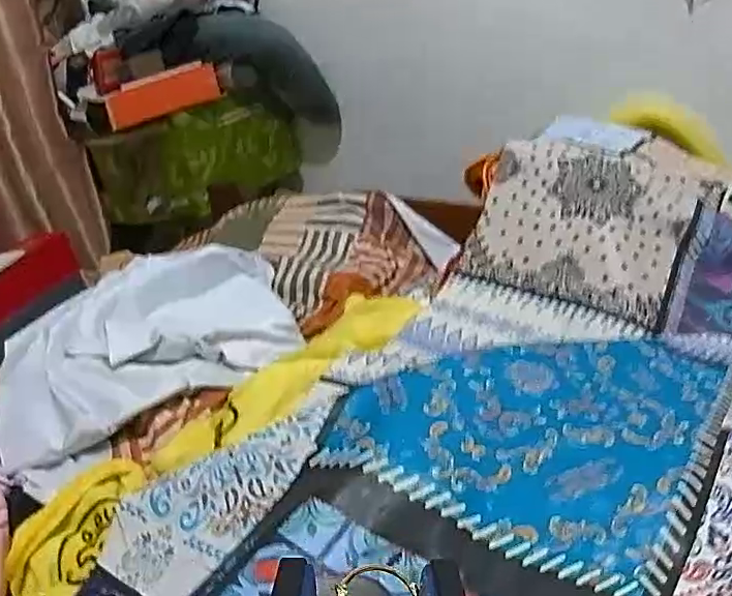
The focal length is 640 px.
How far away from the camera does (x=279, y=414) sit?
0.515 m

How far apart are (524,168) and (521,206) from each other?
52 millimetres

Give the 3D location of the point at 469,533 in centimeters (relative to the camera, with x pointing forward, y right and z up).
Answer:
(30.9, 5.4, -11.9)

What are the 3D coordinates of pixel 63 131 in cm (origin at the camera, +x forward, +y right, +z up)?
(165.6, -85.1, 51.0)

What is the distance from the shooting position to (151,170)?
159.5cm

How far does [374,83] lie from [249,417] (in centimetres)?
137.1

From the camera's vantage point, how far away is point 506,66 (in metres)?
1.485

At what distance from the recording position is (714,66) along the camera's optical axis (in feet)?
3.969

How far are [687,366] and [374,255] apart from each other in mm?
677

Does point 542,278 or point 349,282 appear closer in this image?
point 542,278

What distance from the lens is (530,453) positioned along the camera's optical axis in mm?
352

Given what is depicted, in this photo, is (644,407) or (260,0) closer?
(644,407)

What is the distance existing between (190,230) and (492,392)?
54.45 inches

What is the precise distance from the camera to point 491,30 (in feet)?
4.775

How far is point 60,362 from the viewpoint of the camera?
0.765m

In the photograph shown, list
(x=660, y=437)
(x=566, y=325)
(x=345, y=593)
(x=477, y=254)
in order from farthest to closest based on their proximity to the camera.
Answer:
(x=477, y=254)
(x=566, y=325)
(x=660, y=437)
(x=345, y=593)

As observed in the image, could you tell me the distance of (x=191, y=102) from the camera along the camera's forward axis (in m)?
1.490

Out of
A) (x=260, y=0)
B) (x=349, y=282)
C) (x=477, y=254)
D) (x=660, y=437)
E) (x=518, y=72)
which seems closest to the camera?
(x=660, y=437)

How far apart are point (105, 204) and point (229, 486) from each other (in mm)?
1585

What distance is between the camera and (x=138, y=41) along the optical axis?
147.7 centimetres

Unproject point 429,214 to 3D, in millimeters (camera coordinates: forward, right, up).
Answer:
(1084, 107, 144)

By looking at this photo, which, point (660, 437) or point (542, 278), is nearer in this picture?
point (660, 437)

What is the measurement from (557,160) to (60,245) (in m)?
0.938
